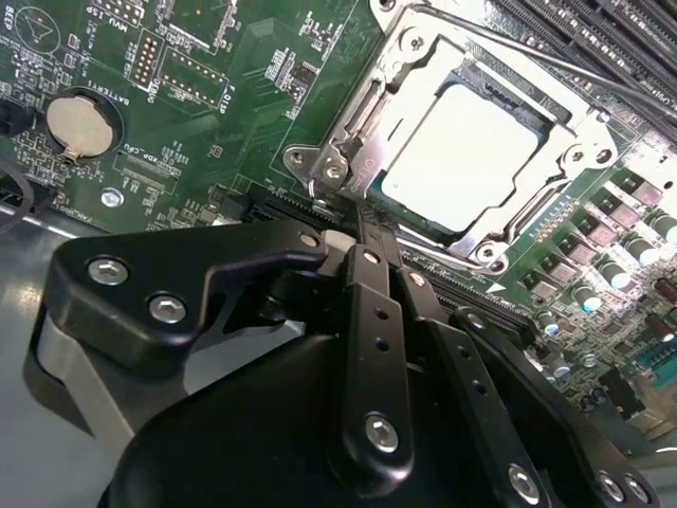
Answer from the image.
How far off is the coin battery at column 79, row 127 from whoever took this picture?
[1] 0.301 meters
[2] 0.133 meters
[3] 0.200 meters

[2]

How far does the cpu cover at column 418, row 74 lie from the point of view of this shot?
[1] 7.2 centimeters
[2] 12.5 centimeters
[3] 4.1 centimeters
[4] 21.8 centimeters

[2]

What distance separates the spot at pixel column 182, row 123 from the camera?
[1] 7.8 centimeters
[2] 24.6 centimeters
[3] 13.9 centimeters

[3]

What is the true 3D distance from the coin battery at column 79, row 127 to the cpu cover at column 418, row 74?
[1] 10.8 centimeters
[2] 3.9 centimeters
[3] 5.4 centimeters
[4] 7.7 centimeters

[1]

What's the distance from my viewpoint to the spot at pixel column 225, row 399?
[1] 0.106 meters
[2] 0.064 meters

[2]

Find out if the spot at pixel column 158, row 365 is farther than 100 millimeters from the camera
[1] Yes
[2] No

[2]

